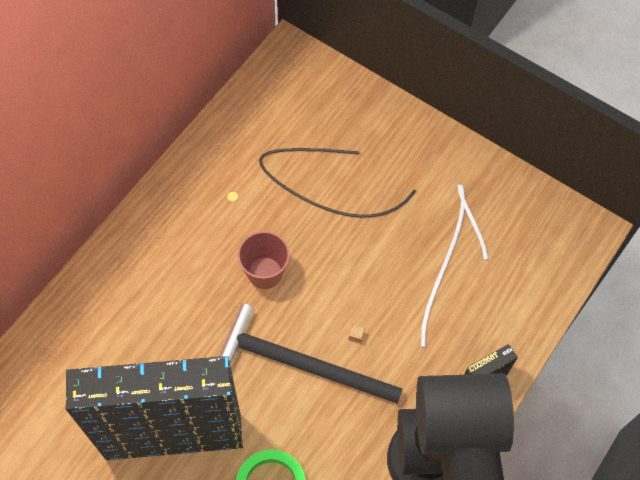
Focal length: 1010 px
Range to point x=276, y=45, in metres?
1.87 m
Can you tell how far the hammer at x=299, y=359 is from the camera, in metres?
1.59 m
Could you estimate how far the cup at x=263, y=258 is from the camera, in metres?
1.68 m
